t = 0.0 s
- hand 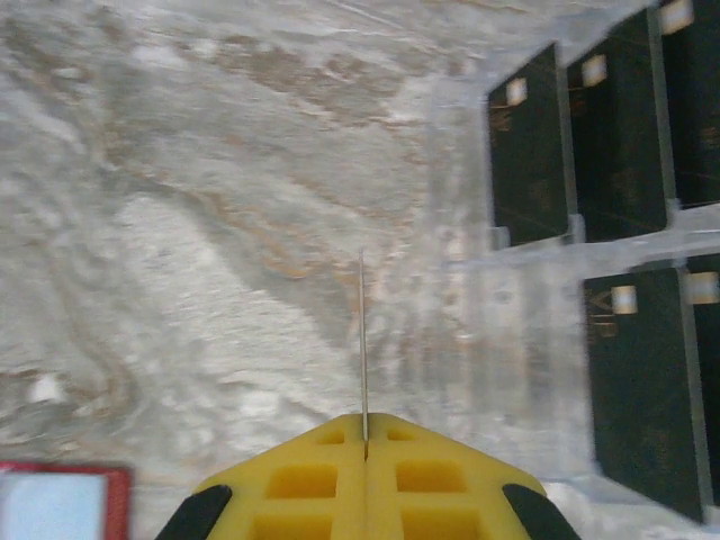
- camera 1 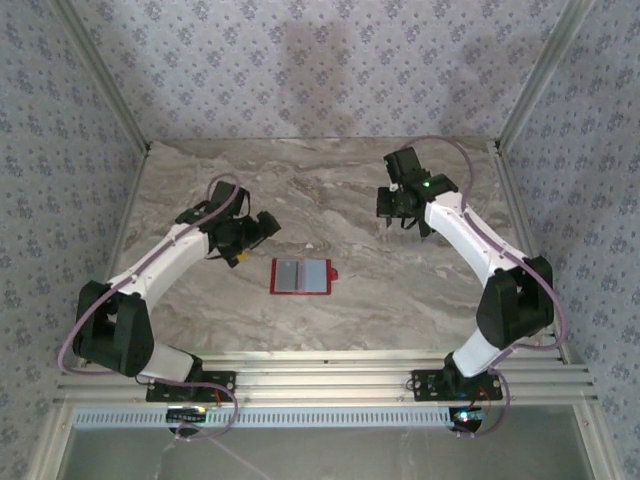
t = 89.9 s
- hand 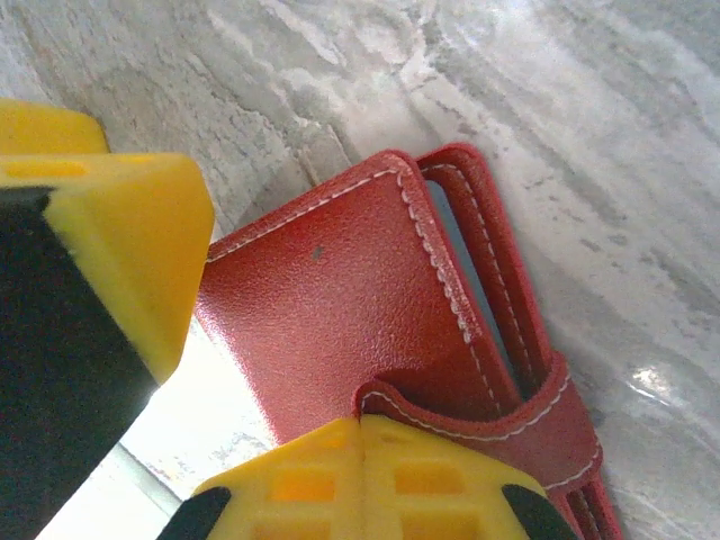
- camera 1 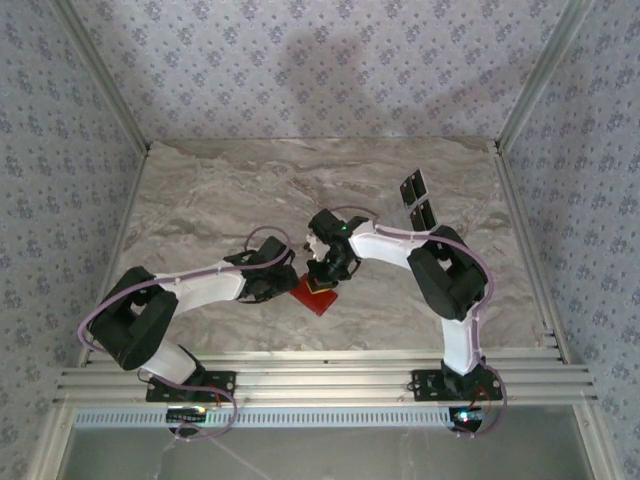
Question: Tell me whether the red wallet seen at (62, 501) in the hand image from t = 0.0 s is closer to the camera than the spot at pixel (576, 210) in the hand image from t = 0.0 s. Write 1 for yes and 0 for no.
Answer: 0

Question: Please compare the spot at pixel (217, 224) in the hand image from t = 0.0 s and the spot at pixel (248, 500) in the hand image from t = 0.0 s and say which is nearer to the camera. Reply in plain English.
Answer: Closer: the spot at pixel (248, 500) in the hand image from t = 0.0 s

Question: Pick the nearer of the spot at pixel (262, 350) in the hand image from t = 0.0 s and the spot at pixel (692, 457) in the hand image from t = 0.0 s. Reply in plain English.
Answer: the spot at pixel (692, 457) in the hand image from t = 0.0 s

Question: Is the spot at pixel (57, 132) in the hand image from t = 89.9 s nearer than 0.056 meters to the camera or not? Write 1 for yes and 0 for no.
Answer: 0

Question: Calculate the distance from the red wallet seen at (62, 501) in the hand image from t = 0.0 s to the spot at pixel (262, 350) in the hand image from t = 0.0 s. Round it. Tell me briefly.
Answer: 0.14 meters

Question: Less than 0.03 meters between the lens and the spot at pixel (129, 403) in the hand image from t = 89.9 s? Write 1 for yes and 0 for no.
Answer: 0

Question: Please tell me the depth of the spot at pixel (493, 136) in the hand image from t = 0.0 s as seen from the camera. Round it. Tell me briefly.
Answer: 0.22 meters from the camera.

